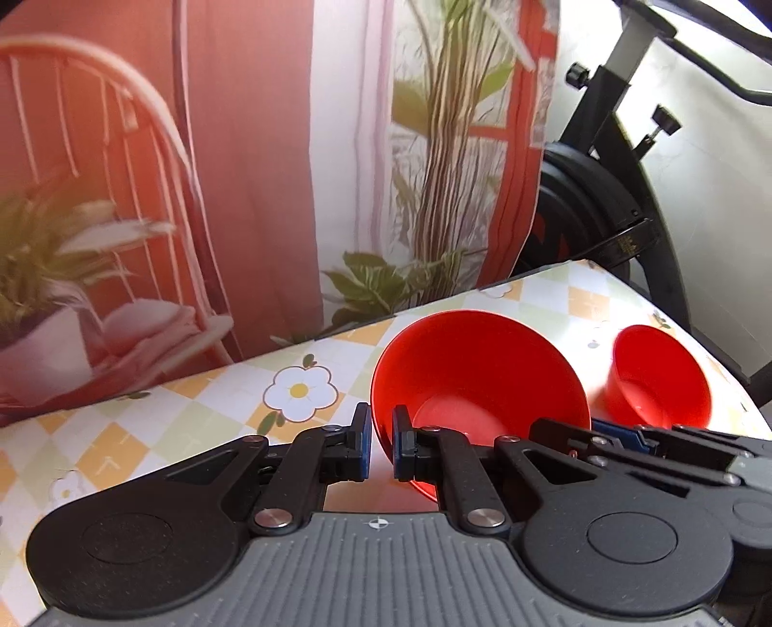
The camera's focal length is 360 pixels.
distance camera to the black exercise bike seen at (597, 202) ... 0.549 metres
